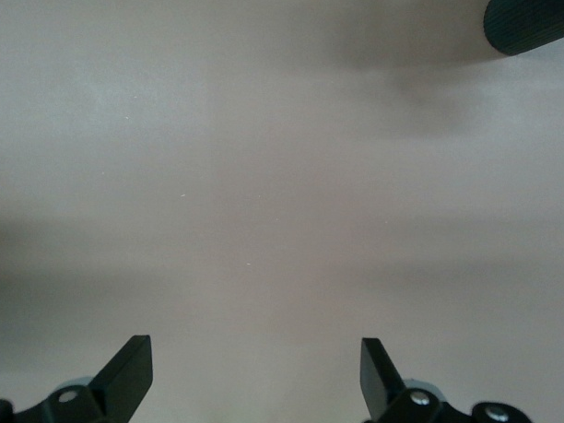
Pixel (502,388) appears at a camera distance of 622mm.
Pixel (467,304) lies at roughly 595mm from the camera.
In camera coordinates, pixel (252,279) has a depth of 595mm.
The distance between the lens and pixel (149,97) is 545mm.
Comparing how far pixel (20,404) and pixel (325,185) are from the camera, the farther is pixel (20,404).
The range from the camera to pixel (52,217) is 582mm.
